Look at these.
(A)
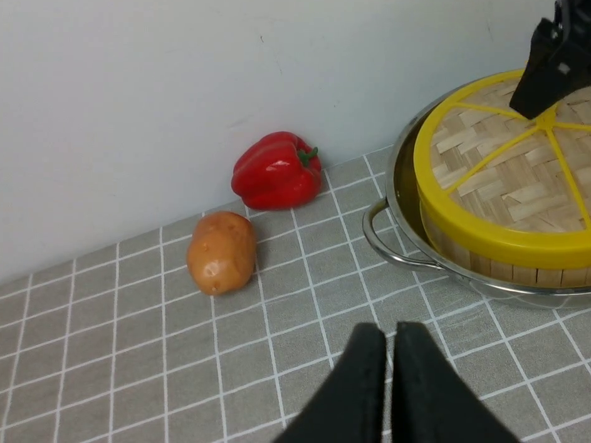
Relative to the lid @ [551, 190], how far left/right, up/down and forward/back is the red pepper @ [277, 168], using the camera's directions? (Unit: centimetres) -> 23.5 cm to the left / 2.8 cm up / 10.9 cm forward
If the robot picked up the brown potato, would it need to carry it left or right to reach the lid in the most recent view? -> right
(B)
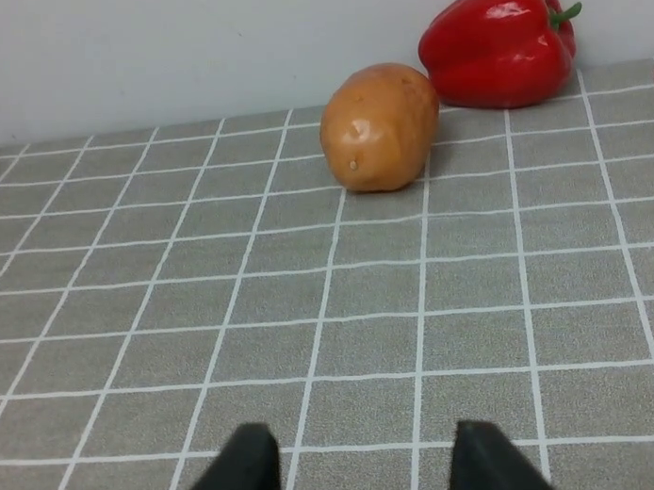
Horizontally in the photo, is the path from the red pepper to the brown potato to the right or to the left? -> left
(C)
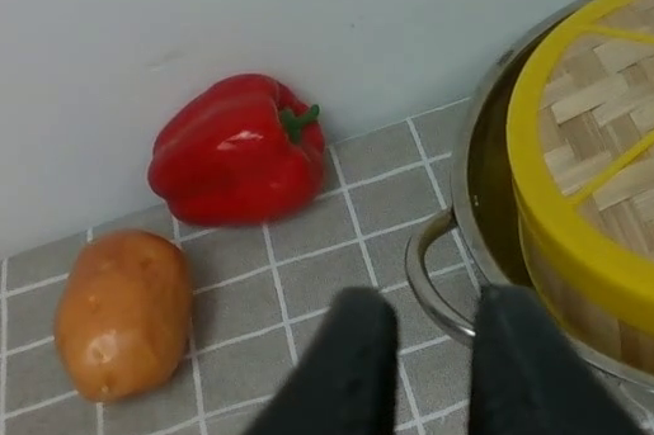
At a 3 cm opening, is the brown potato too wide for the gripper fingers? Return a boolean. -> true
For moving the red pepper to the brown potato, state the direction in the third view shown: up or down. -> down
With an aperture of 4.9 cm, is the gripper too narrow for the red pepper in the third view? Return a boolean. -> true
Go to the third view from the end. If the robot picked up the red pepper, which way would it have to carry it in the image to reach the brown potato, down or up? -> down
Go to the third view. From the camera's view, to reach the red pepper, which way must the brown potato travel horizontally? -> right
